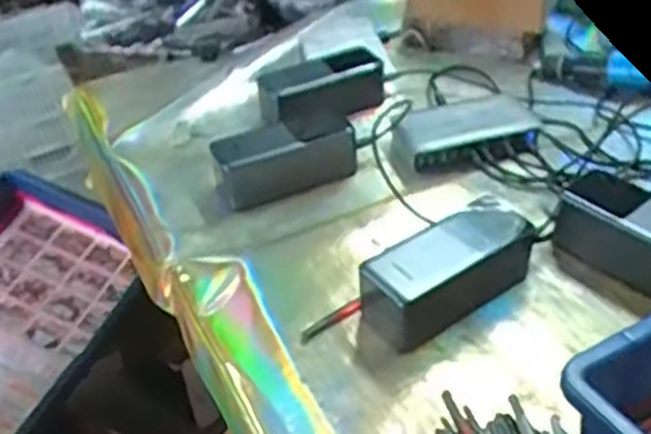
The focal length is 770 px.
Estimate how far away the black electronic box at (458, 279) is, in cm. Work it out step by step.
Opposite edges: (364, 321), (526, 219)
True size ≈ 13.8 cm
Apparent size = √((526 - 364)² + (321 - 219)²) = 191 px
Distance from the camera = focal length · true size / apparent size = 770 · 13.8 / 191 = 55.6 cm
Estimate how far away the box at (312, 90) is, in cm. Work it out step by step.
Opposite edges: (260, 108), (383, 72)
True size ≈ 12.8 cm
Apparent size = √((383 - 260)² + (108 - 72)²) = 128 px
Distance from the camera = focal length · true size / apparent size = 770 · 12.8 / 128 = 77.0 cm
